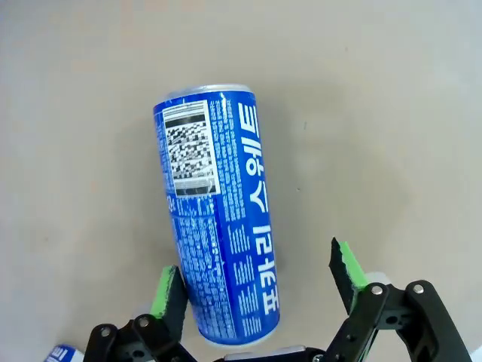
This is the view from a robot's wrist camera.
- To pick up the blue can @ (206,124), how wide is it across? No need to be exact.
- 5 cm
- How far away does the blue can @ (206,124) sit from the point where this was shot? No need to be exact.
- Somewhere near 11 cm.
